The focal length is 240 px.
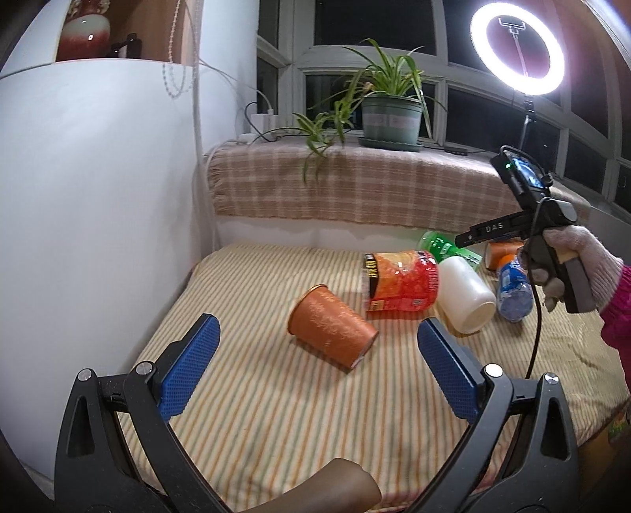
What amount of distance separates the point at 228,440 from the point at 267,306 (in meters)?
0.201

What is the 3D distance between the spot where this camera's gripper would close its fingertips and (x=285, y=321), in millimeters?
196

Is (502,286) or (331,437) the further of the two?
(502,286)

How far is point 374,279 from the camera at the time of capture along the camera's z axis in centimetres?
29.0

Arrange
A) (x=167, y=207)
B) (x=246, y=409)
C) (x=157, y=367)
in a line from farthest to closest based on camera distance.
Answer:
(x=167, y=207) > (x=246, y=409) > (x=157, y=367)

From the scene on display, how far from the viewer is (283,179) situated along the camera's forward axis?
42.6 centimetres

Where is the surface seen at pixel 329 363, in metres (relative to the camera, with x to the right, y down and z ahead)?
(0.015, 0.128, 0.257)

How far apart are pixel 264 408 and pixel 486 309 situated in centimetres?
28.6

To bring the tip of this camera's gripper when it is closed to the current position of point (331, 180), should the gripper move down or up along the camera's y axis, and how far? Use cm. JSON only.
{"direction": "up", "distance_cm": 15.9}

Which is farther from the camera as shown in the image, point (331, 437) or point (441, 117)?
point (441, 117)

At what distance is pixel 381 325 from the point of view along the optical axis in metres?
0.308

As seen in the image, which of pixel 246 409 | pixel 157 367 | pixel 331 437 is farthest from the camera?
pixel 246 409

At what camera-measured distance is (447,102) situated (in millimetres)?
872

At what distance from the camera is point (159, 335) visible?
0.276 m

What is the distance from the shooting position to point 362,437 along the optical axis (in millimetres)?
176

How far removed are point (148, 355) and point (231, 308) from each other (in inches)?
5.65

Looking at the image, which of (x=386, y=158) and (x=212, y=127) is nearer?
(x=386, y=158)

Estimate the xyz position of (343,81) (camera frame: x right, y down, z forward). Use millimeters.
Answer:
(127, -792, 935)

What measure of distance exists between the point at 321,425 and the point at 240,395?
89 millimetres

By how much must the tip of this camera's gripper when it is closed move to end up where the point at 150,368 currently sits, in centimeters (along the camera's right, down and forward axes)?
(-5.7, 0.6, -6.8)

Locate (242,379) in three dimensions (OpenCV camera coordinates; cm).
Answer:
(-8.1, 14.1, 23.2)

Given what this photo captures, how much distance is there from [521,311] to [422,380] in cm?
20.1

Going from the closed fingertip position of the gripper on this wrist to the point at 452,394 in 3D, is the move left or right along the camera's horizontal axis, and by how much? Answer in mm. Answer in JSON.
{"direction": "right", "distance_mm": 51}

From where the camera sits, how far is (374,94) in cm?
41.1

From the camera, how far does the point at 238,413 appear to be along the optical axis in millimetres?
195

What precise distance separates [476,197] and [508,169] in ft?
0.601

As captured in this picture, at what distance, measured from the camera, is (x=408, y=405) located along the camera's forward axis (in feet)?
0.659
